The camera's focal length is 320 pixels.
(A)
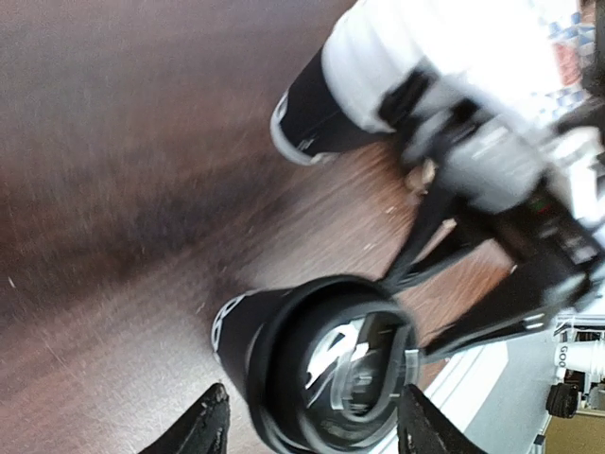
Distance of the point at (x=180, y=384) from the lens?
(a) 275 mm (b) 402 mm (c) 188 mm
(c)
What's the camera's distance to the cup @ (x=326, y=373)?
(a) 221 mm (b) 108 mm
(b)
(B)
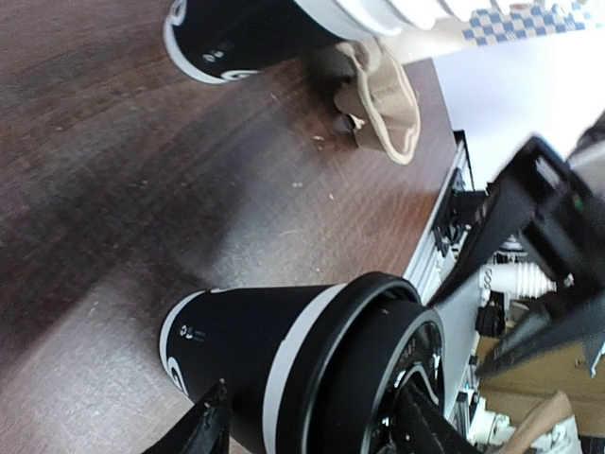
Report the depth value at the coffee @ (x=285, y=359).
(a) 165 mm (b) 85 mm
(b)
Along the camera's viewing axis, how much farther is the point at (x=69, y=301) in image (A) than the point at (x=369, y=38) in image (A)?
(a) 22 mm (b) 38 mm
(a)
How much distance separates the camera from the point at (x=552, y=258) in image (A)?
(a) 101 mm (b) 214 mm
(a)
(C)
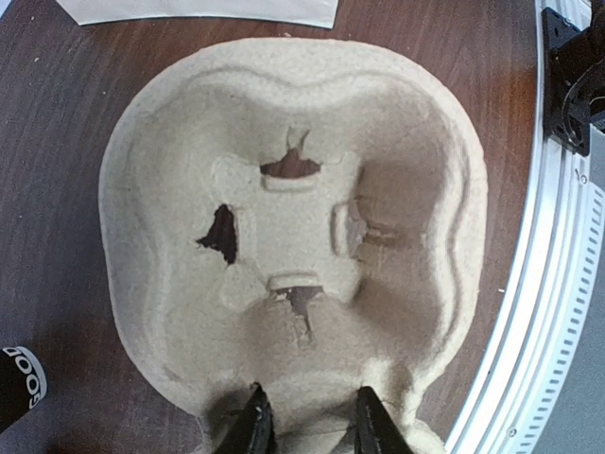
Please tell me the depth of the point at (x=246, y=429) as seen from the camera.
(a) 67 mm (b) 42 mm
(a)
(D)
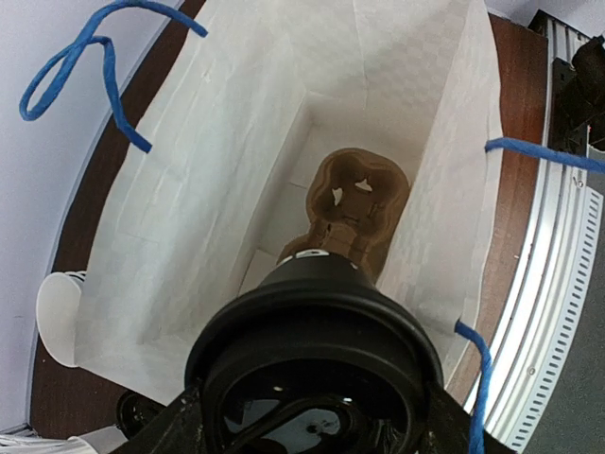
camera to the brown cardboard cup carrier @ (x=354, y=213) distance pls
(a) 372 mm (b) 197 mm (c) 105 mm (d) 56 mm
(a)
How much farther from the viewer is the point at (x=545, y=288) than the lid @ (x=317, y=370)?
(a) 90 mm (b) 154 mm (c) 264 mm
(c)
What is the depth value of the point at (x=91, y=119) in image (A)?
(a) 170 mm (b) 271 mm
(a)
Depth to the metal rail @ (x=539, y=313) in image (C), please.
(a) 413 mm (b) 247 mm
(b)
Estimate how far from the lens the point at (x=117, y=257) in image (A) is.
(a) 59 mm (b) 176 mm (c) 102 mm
(b)
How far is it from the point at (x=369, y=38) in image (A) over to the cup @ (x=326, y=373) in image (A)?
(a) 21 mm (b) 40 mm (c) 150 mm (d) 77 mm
(c)
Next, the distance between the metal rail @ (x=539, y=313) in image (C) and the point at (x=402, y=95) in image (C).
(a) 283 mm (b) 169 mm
(a)
